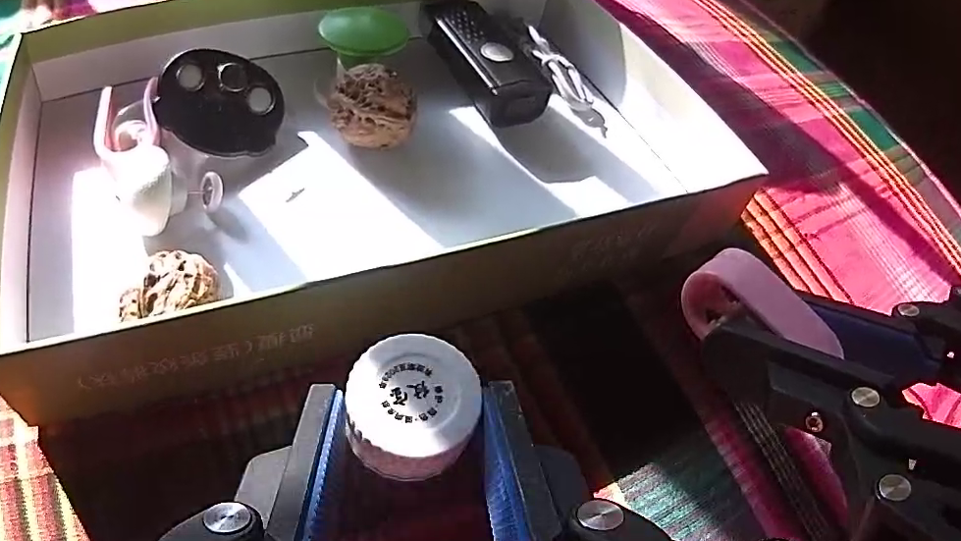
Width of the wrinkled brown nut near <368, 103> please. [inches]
The wrinkled brown nut near <368, 103> is approximately 1.2 in in width.
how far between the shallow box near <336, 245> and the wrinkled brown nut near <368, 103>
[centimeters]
The direct distance between the shallow box near <336, 245> and the wrinkled brown nut near <368, 103> works out to 4.9 cm.
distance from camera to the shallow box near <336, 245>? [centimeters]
The depth of the shallow box near <336, 245> is 18.5 cm.
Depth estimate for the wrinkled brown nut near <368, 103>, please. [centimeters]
Looking through the camera, the wrinkled brown nut near <368, 103> is about 19.6 cm away.
